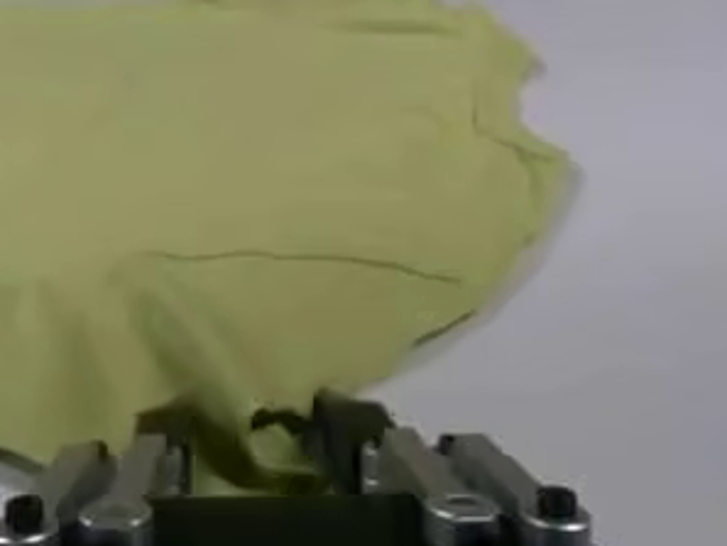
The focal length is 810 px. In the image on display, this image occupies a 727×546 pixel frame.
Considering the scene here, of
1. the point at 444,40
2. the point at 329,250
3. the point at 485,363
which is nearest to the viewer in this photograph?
the point at 485,363

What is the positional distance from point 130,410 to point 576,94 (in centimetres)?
31.8

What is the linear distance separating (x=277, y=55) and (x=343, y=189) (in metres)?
0.18

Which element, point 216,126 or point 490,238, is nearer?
point 490,238

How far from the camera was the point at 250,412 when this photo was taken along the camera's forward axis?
25.3 centimetres

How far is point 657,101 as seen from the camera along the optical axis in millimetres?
452

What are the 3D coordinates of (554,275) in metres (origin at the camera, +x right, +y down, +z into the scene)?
(0.070, 0.001, 0.319)

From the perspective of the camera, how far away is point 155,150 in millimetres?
399

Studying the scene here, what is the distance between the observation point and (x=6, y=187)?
1.204 feet

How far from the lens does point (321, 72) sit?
1.582 ft

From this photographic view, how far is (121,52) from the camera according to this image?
51.4 cm

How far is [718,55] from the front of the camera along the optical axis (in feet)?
1.65

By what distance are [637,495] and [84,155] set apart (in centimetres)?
29.5

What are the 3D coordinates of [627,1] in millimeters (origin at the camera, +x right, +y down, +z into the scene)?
(180, -189, 589)

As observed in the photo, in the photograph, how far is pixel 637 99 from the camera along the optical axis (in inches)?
17.93

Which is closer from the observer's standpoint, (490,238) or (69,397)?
(69,397)

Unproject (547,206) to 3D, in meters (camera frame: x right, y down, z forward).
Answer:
(0.077, -0.028, 0.361)

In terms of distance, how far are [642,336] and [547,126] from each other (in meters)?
0.17

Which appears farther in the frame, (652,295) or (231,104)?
(231,104)

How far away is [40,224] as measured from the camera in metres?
0.34

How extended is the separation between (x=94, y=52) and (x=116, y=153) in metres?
0.16

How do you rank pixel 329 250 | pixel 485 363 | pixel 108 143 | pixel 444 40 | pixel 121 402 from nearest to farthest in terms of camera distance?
pixel 121 402, pixel 485 363, pixel 329 250, pixel 108 143, pixel 444 40

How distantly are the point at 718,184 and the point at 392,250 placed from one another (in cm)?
15.4
